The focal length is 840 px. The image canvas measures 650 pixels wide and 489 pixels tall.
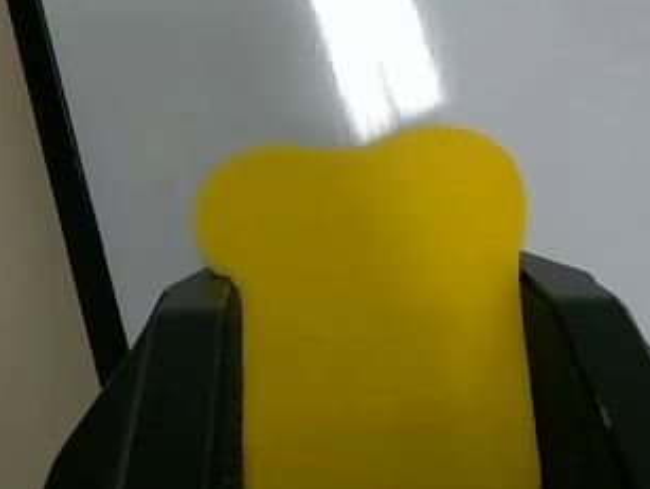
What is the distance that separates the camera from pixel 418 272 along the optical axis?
0.287 feet

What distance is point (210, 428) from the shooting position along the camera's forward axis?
6.8 cm

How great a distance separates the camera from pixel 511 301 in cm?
8.7

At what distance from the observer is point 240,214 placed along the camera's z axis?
0.301 feet

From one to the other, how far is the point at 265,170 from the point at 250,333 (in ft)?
0.061

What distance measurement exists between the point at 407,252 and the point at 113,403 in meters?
0.034

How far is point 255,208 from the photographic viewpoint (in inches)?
3.61

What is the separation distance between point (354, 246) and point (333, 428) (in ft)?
0.063

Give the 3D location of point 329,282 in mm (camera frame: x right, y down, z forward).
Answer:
(0, 4, 88)

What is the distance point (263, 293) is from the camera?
0.288ft

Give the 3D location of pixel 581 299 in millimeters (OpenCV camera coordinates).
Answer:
(25, 5, 82)

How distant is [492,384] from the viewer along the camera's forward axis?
83mm

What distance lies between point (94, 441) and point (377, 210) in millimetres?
38

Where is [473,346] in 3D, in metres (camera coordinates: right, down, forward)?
(0.015, 0.010, 0.084)

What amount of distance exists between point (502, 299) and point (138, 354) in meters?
0.037

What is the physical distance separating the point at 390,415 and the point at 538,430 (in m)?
0.014

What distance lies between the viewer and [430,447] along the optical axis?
81 mm

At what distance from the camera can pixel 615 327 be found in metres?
0.078
